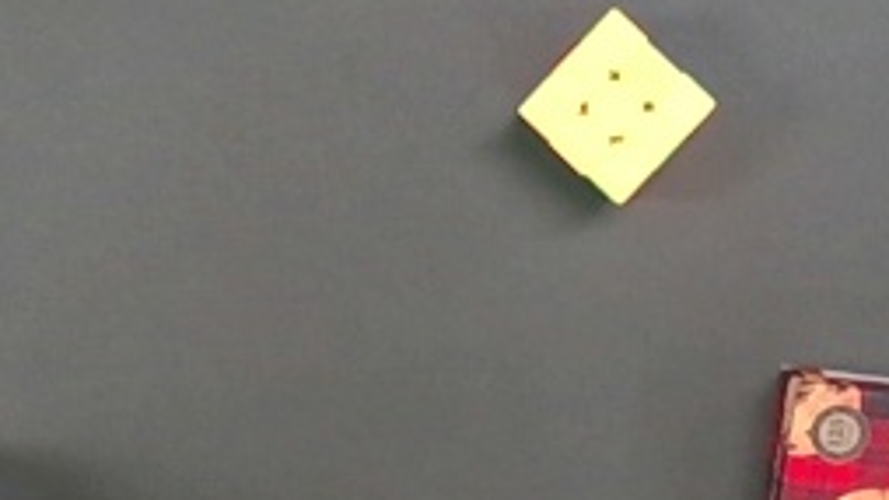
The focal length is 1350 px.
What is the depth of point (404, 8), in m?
0.589
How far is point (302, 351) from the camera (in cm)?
60.8
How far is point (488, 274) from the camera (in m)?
0.603
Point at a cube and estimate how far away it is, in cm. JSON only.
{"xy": [621, 106], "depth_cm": 53.7}
